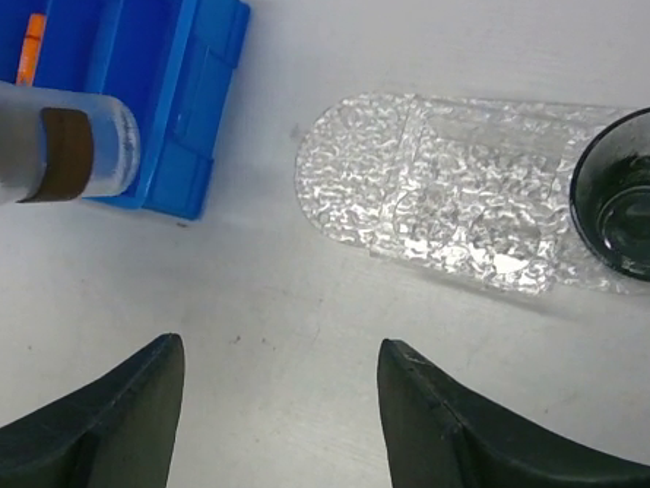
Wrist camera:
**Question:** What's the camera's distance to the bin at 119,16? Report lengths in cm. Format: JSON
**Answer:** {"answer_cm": 47.5}

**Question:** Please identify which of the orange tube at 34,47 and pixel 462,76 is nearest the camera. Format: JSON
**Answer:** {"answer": "pixel 462,76"}

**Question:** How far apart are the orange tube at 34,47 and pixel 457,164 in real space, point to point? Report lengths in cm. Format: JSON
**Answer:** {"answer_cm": 41.8}

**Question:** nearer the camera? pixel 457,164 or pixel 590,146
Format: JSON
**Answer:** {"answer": "pixel 590,146"}

